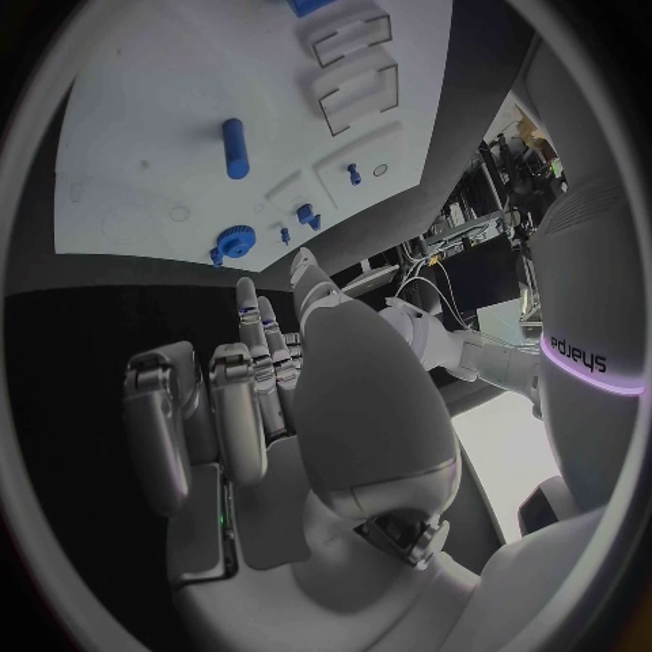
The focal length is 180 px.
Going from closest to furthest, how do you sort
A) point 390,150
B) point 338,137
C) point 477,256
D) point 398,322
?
point 338,137 → point 390,150 → point 398,322 → point 477,256

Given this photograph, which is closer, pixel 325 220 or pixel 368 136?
pixel 368 136

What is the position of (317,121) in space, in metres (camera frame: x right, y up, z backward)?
(-0.004, 0.152, -0.129)

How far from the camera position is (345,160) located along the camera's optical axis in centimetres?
18.3

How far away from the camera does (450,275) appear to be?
1164 mm

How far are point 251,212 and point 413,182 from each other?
0.285 metres

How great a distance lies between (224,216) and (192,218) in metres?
0.042

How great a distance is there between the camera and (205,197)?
0.152 metres

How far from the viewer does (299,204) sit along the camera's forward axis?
0.773 feet

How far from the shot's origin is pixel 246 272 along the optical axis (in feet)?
1.294

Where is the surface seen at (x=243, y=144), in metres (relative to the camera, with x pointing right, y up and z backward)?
(-0.054, 0.101, -0.096)

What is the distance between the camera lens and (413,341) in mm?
351

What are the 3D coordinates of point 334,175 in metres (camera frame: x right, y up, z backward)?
(0.018, 0.155, -0.205)

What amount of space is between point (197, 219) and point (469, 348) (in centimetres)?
61.6

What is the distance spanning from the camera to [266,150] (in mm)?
138

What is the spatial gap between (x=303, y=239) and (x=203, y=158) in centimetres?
25.7

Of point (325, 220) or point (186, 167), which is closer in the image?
point (186, 167)

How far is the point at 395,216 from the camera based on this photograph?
0.411m

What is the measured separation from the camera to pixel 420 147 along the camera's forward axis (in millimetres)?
187

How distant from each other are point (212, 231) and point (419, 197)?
417mm

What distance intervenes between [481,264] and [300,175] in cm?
139.2

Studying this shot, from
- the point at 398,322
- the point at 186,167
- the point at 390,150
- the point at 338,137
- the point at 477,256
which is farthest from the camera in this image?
the point at 477,256

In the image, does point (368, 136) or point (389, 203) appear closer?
point (368, 136)
